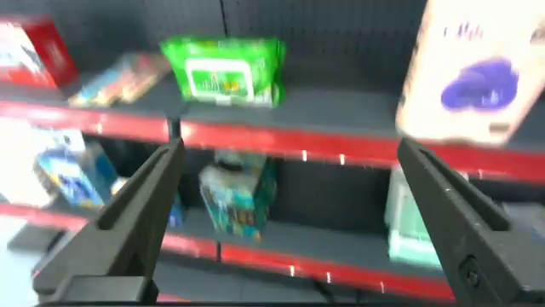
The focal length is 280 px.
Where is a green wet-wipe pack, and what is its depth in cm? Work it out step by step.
Location: (226, 68)
Endpoints: (173, 71), (278, 72)
Span in the image = √((278 − 173)² + (72 − 71)²) = 105 px
Actual span ≈ 18.0 cm
Distance = focal length × actual span / span in the image = 280 × 18.0 / 105 = 48.0 cm
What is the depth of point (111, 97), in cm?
52.5
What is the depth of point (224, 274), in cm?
101.0
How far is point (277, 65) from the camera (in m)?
0.458
